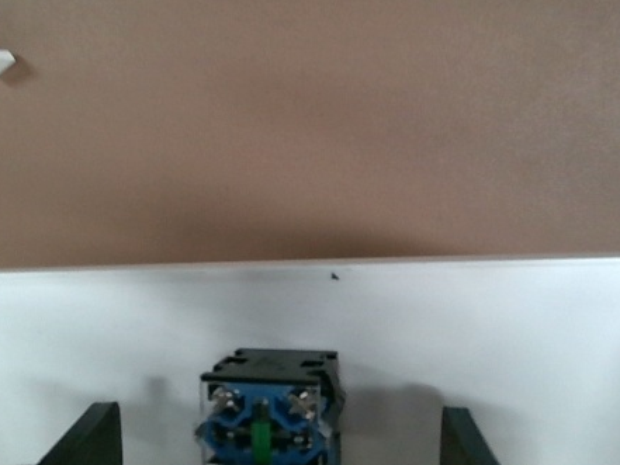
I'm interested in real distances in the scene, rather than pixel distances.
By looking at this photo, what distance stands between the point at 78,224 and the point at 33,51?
0.13 meters

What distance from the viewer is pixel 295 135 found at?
1.225 ft

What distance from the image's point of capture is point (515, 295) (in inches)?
6.01

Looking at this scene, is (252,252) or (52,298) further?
(252,252)

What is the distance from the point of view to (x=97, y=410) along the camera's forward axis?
0.14 m

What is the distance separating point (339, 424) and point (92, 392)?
0.281ft

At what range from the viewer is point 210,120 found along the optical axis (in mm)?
384

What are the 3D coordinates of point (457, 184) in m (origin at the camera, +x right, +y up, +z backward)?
(0.097, 0.032, -0.355)

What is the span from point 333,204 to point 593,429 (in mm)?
239

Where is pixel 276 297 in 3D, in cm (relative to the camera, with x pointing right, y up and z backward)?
(-1.0, -2.0, -16.6)

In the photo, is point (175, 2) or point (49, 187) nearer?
point (175, 2)

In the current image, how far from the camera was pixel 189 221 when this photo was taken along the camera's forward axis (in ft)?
1.30

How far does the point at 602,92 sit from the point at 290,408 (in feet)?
0.96

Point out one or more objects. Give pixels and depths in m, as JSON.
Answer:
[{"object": "yellow button", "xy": [270, 436], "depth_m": 0.148}]

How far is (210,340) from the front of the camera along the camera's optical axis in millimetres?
175

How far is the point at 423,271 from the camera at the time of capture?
156 mm

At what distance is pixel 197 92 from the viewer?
15.07 inches

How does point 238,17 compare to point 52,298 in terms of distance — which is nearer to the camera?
point 52,298
